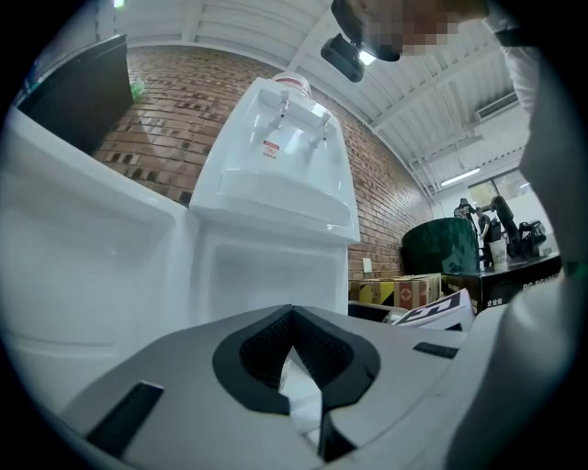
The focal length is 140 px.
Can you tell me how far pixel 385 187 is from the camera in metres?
1.29

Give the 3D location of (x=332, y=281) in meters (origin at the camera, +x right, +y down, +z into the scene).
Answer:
(0.075, 0.097, 0.260)

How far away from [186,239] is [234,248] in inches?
2.59

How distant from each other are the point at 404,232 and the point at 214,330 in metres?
1.79

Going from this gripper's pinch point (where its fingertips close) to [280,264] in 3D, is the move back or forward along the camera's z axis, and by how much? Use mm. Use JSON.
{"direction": "forward", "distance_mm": 106}

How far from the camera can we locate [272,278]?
0.21m

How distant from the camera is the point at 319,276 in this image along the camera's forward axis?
248mm

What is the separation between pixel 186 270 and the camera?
0.424 feet

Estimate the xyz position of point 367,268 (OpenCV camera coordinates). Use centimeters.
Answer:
(47.1, 23.2, 81.1)

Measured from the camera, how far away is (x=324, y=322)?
0.247 feet

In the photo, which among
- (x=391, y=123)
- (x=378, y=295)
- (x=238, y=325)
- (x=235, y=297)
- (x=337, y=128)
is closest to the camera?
(x=238, y=325)

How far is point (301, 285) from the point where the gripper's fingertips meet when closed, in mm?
125

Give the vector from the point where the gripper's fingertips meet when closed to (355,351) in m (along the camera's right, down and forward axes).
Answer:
(0.017, -0.004, -0.066)

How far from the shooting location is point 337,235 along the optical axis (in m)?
0.23

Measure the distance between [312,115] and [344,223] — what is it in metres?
0.31

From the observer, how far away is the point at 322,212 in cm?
21.0

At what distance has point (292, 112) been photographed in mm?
294

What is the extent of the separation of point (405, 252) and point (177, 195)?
1612mm

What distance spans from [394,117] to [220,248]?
2.99 m

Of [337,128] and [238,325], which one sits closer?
[238,325]

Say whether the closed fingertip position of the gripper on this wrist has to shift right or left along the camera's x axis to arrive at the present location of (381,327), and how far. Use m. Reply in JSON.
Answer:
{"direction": "right", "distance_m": 0.041}

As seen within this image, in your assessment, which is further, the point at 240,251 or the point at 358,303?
the point at 358,303

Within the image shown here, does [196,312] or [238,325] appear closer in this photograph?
[238,325]

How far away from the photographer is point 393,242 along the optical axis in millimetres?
1099

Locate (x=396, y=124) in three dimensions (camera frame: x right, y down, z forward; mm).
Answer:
(1895, -2005, 1829)

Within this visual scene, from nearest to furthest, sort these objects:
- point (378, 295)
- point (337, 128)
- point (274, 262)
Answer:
point (274, 262) → point (337, 128) → point (378, 295)

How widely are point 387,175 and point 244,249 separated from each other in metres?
1.88
